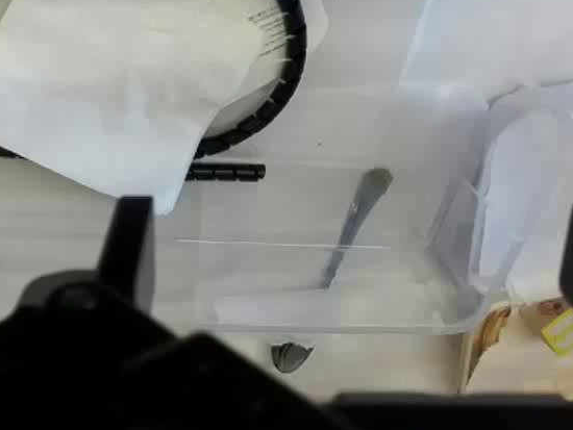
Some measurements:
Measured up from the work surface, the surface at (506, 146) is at 0.032 m.
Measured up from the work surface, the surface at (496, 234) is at 0.044 m.
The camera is 0.362 m above the work surface.
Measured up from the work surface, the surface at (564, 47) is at 0.000 m.
